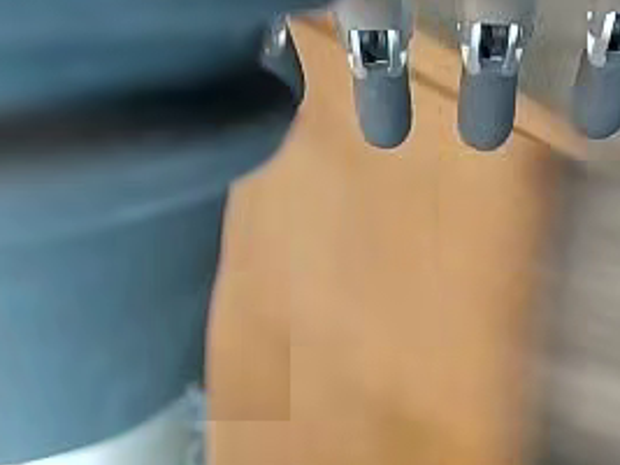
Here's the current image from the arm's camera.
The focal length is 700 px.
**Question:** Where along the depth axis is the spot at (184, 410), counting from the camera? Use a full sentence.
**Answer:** From the viewpoint of this photo, the spot at (184, 410) is 86mm away.

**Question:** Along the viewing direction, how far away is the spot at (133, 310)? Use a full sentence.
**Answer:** The picture puts the spot at (133, 310) at a depth of 73mm.

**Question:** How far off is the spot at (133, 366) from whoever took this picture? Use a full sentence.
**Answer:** By my estimate, the spot at (133, 366) is 77mm from the camera.

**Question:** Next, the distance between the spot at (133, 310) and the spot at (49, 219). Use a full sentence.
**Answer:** The distance from the spot at (133, 310) to the spot at (49, 219) is 15mm.

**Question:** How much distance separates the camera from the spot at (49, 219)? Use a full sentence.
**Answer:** Along the camera's viewing axis, the spot at (49, 219) is 61mm out.

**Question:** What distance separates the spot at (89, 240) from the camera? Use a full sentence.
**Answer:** The depth of the spot at (89, 240) is 66mm.

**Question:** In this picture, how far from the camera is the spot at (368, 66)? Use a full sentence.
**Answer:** The spot at (368, 66) has a depth from the camera of 165mm.

